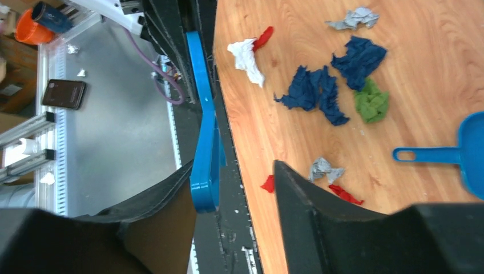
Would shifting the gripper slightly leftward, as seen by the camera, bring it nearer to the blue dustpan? no
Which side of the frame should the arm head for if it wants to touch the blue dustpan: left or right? right
